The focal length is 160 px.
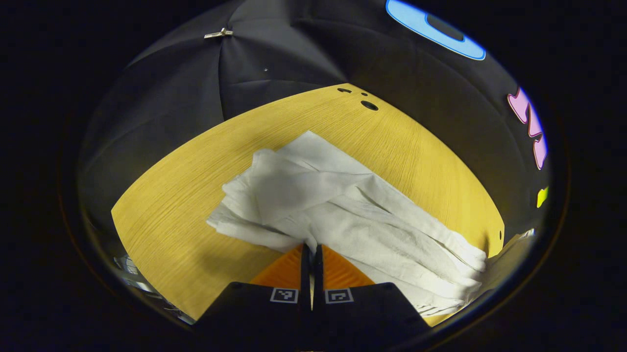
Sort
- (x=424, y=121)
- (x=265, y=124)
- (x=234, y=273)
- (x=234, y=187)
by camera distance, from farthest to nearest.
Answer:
1. (x=424, y=121)
2. (x=265, y=124)
3. (x=234, y=187)
4. (x=234, y=273)

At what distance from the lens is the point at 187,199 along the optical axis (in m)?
0.130

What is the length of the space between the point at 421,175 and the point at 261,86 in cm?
54.0

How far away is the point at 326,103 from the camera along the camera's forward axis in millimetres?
305

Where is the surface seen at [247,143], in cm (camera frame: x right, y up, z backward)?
(-8.9, 5.5, -19.4)

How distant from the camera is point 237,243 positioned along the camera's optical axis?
0.391 feet

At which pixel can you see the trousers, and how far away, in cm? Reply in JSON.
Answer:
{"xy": [352, 215], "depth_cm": 15.1}

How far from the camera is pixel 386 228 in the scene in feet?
0.482

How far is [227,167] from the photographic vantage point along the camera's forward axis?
166 millimetres

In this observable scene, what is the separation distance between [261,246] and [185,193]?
0.111 m

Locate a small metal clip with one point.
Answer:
(218,34)

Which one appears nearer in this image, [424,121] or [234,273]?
[234,273]

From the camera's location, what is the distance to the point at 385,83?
35.5 centimetres

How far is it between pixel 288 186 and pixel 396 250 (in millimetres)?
140

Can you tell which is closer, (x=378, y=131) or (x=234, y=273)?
(x=234, y=273)

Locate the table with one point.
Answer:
(171, 220)

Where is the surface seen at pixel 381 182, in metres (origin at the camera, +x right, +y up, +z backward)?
(0.087, -0.005, -0.184)

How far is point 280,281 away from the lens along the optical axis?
72 mm

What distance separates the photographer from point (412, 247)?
138mm

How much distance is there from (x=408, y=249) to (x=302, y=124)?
24.8 centimetres
